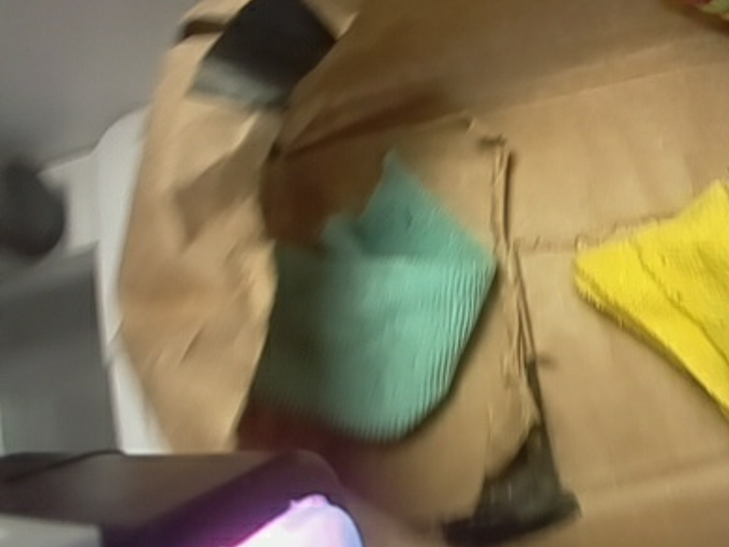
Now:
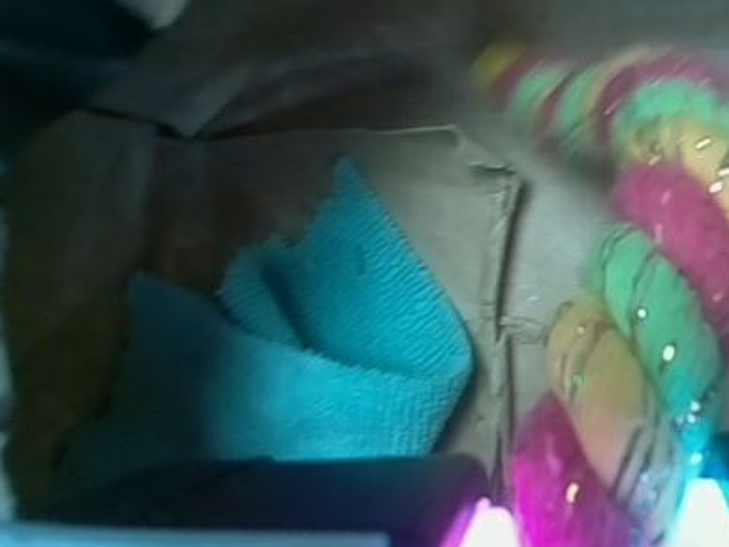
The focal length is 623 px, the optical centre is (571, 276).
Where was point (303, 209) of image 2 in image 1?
[363, 189]
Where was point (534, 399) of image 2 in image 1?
[537, 286]
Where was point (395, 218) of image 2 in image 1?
[428, 186]
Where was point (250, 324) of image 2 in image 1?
[345, 256]
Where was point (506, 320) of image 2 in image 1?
[511, 238]
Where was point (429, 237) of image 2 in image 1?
[453, 194]
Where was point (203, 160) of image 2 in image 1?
[286, 169]
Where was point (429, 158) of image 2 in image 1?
[446, 145]
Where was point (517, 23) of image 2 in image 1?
[492, 55]
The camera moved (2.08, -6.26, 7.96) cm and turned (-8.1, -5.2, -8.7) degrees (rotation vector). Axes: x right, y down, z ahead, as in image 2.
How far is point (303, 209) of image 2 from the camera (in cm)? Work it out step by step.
In image 1: (363, 189)
Lens distortion: small
Without the rotation = (363, 189) rotated by (8.1, 5.2, 8.7) degrees = (440, 74)
Disparity in x = 440 - 303 = 137 px
Pixels from centre = 440 - 571 = -131 px
Depth = (focal length × move right - pixels from centre × move ahead) / disparity = (623 × 2.08 - (-131) × 7.96) / 137 = (1295.84 - (-1042.76)) / 137 = 2338.6 / 137 = 17.1 cm
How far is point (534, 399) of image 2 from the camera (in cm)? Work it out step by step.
In image 1: (537, 286)
Lens distortion: small
Without the rotation = (537, 286) rotated by (8.1, 5.2, 8.7) degrees = (599, 197)
Disparity in y = 197 - 399 = -202 px
Pixels from centre = 197 - 276 = -79 px
Depth = (focal length × move down - pixels from centre × move ahead) / disparity = (623 × (-6.26) - (-79) × 7.96) / (-202) = (-3899.98 - (-628.84)) / (-202) = -3271.14 / (-202) = 16.2 cm
